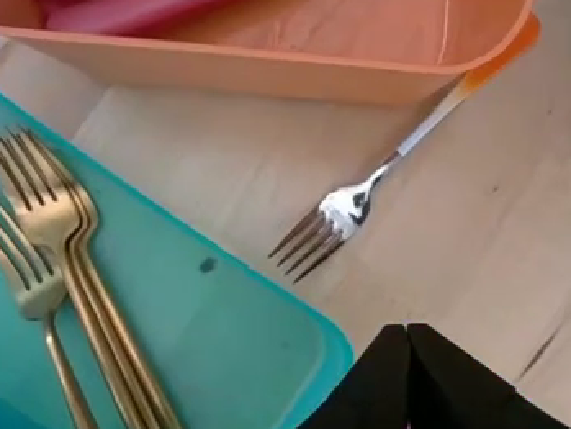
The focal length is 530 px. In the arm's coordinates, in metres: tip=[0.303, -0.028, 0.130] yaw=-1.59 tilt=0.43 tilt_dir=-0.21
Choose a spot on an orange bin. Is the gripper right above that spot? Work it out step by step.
Orange bin: pixel (365, 66)
Spot straight below the gripper: (351, 315)
Error right in the image ~ -0.001 m
Error up in the image ~ 0.084 m
Image right, in the arm's axes = (cos(yaw), sin(yaw)) = (cos(-1.59), sin(-1.59)) = (-0.019, -1.000)
Image up, in the arm's axes = (-sin(yaw), cos(yaw)) = (1.000, -0.019)
Move = error right * image right + error up * image up = -0.001 * (-0.019, -1.000) + 0.084 * (1.000, -0.019) = (0.084, -0.001) m
Target = tip + move = (0.303, -0.028) + (0.084, -0.001) = (0.387, -0.029) m
Length of the move = sqrt(0.084**2 + (-0.001)**2) = 0.084 m
Lined up (within 0.02 m)? 0.084 >= 0.02, so no
